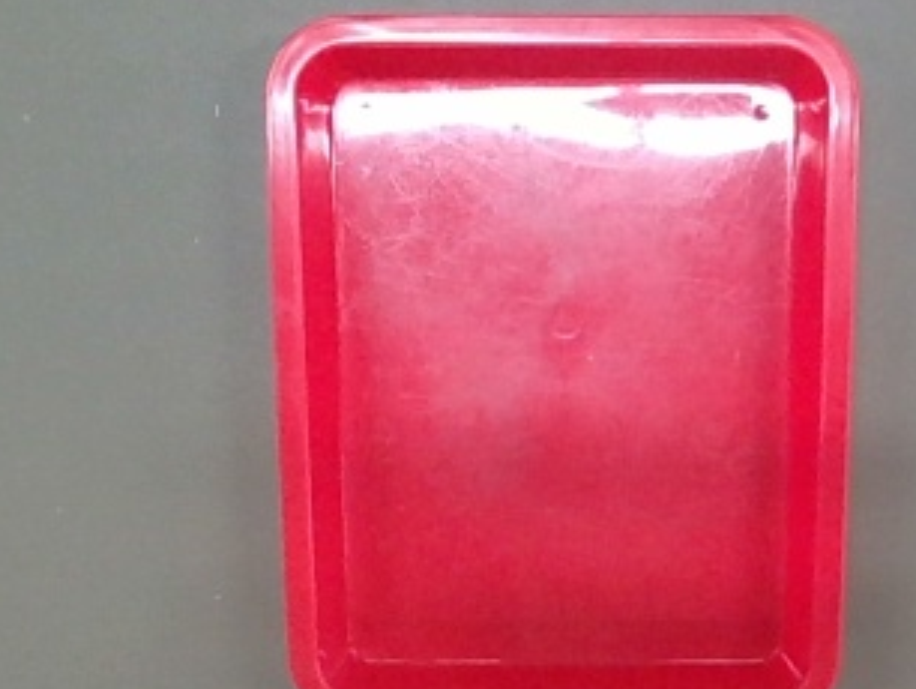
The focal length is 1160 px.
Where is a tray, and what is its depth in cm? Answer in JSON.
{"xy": [567, 232], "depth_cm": 55.5}
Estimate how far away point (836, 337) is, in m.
0.536
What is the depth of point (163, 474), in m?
0.573
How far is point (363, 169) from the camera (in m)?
0.549
